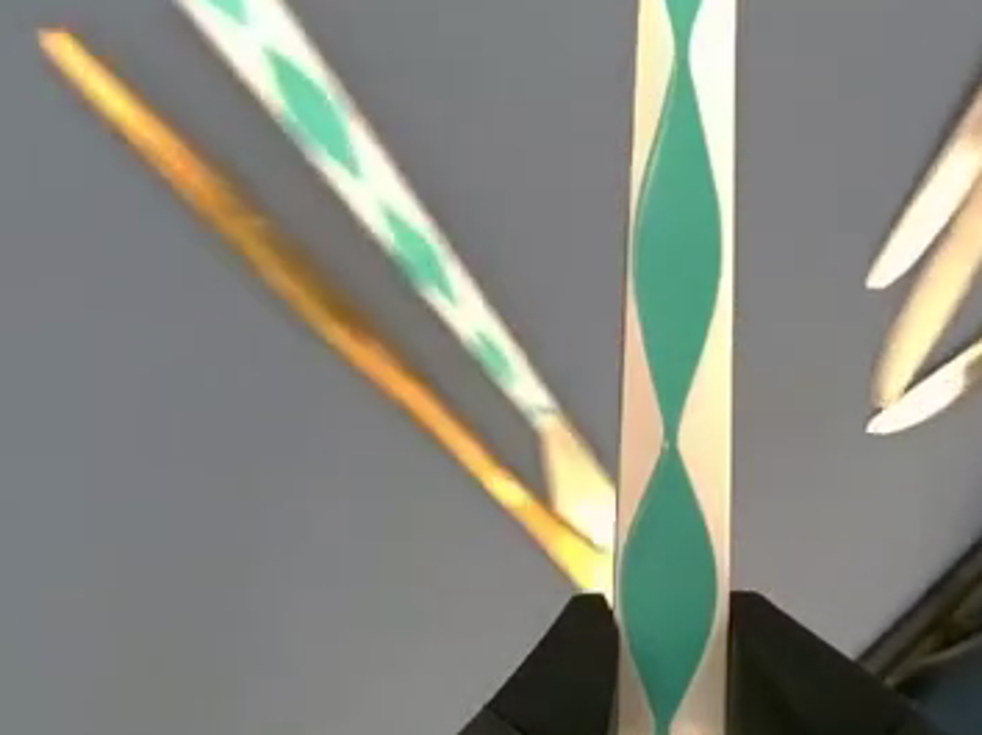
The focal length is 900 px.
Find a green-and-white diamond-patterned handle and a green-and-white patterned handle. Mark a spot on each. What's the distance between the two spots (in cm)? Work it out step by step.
Green-and-white diamond-patterned handle: pixel (242, 12), depth: about 17.3 cm
Green-and-white patterned handle: pixel (672, 533), depth: about 9.5 cm
Difference in the image plane: about 12.2 cm
Depth difference = 17.3 - 9.5 = 7.8 cm
Distance = sqrt(difference in the image plane^2 + depth difference^2) = sqrt(12.2^2 + 7.8^2) = 14.5 cm
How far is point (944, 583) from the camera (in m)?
0.319
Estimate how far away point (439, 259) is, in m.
0.207
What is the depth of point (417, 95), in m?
0.196
